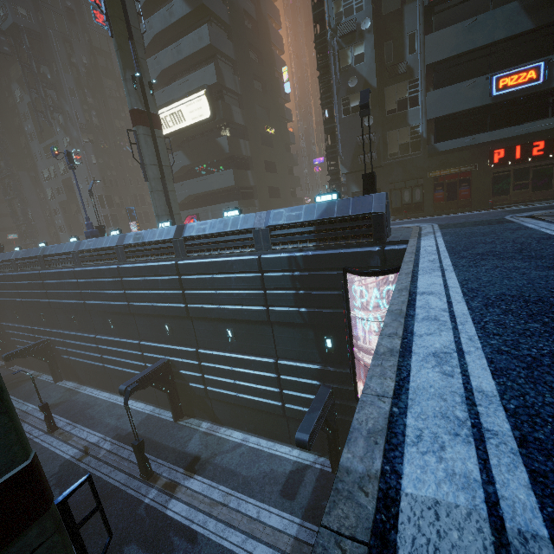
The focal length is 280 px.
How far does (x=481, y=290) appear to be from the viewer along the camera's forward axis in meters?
4.82

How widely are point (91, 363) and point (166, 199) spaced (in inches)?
673

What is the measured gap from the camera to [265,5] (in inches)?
1307

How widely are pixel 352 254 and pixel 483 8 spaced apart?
16232mm

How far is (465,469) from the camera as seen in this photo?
1.84m

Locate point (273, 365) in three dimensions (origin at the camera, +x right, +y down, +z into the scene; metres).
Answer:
(-0.17, 5.03, 15.70)

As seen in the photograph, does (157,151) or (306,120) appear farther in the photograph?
(306,120)

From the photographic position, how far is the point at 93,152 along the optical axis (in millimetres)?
41719

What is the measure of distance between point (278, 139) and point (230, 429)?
3272 centimetres

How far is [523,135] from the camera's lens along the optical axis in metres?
17.0

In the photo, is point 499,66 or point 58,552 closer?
point 58,552

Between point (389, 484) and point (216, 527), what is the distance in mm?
15803

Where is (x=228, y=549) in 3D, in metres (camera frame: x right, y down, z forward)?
(-2.15, 11.97, 12.18)

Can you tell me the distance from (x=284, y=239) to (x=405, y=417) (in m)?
11.8

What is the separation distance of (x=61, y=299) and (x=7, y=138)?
40.7 metres

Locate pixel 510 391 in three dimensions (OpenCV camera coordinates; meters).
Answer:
(2.06, 1.01, 2.45)

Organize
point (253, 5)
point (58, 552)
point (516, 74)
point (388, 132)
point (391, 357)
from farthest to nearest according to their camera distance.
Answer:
point (253, 5), point (388, 132), point (516, 74), point (58, 552), point (391, 357)

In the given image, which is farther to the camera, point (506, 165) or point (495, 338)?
point (506, 165)

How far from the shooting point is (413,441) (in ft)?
7.02

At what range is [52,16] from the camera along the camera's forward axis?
3753 centimetres

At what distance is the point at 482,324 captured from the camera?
3676 mm

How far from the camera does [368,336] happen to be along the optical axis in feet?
42.3

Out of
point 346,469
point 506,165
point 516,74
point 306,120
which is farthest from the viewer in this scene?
point 306,120
